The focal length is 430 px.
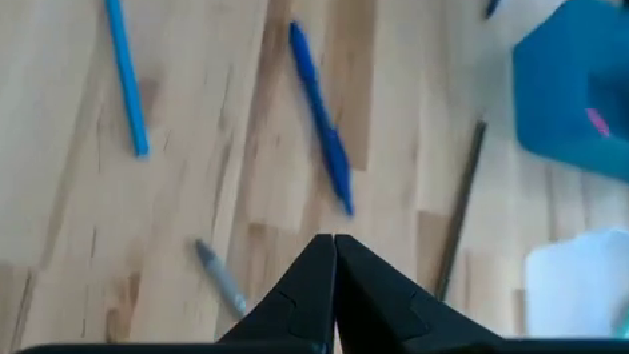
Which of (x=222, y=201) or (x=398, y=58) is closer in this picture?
(x=222, y=201)

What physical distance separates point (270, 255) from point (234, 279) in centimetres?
2.6

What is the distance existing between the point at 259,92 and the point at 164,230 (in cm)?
10.6

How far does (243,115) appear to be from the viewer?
27.1 centimetres

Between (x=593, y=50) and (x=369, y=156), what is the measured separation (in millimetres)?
269

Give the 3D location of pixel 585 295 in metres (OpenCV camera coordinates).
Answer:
(0.223, 0.098, 0.362)

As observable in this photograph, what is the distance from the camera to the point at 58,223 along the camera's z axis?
213 mm

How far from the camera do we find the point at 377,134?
1.024 feet

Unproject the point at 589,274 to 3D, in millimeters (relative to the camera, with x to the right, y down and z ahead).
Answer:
(227, 81, 364)

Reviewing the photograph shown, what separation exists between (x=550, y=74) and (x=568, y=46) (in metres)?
0.023

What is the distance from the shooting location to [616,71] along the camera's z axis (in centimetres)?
44.3

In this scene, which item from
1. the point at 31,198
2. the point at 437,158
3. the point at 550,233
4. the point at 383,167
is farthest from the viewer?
the point at 550,233

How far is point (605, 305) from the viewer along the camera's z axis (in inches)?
14.41

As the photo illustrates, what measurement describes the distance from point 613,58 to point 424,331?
47.5cm

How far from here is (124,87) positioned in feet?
0.793

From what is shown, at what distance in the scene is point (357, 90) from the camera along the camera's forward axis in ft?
1.030

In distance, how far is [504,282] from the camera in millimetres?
330

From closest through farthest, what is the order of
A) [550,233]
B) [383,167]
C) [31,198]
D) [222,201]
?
[31,198] → [222,201] → [383,167] → [550,233]

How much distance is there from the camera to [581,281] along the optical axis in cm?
36.5

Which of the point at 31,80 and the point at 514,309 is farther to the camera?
the point at 514,309

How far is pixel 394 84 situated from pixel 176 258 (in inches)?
7.97

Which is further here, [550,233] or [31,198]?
[550,233]

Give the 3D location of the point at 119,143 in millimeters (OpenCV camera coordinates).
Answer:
(-108, -19, 235)
